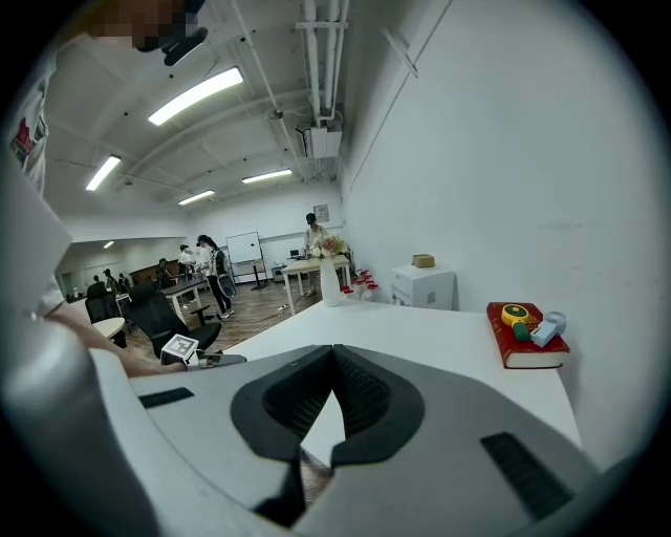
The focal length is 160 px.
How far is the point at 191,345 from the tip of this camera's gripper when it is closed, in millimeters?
376

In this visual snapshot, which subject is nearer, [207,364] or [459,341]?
[207,364]

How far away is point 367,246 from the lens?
2.723 meters

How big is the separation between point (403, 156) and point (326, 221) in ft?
14.405

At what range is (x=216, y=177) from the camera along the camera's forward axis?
3762 mm

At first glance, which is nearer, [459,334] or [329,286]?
[459,334]

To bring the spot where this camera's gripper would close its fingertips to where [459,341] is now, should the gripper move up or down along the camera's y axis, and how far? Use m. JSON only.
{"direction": "down", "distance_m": 0.161}

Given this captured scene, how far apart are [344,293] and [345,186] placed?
10.264 feet

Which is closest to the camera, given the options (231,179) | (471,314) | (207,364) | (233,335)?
(207,364)

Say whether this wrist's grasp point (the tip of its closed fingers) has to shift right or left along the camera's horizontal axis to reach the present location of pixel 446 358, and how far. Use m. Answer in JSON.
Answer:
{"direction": "right", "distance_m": 0.304}

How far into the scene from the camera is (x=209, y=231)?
4.922m

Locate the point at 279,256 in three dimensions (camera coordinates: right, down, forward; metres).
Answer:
(-1.832, -0.415, 5.455)

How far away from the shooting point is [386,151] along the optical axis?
132.5cm

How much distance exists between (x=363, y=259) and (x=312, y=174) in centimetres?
342.6

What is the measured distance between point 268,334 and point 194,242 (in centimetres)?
672.2

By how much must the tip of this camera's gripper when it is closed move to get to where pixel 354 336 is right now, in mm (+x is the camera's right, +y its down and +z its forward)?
(88, 177, 400)

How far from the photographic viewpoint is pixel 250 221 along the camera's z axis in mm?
5052

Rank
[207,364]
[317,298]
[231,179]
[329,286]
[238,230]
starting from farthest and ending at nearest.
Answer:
[238,230] > [231,179] > [317,298] > [329,286] > [207,364]

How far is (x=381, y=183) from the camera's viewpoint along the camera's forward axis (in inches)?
64.75

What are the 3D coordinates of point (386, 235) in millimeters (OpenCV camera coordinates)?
(658, -388, 1797)

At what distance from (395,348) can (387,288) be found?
5.475 ft

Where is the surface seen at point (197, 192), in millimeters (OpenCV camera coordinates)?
(-4395, -2498, 4000)

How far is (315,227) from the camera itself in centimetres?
323.4

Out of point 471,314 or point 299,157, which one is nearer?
point 471,314

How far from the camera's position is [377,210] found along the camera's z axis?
1928 millimetres

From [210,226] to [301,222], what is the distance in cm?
344.3

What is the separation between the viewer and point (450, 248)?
79.9 cm
